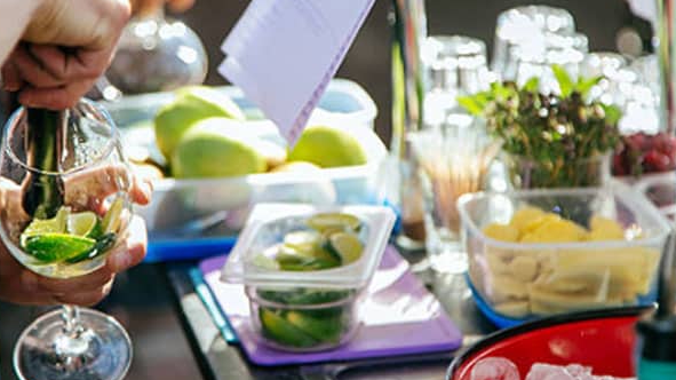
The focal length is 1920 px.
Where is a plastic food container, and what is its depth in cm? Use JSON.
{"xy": [329, 104], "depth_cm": 198.3}
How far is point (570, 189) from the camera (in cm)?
155.4
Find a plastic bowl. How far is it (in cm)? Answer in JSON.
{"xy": [562, 263], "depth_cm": 146.8}
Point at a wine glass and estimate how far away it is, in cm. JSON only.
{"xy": [66, 242], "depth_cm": 131.6}
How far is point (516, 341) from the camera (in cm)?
128.5
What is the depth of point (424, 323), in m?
1.523
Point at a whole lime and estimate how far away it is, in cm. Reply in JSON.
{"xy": [217, 150], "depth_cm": 176.6}
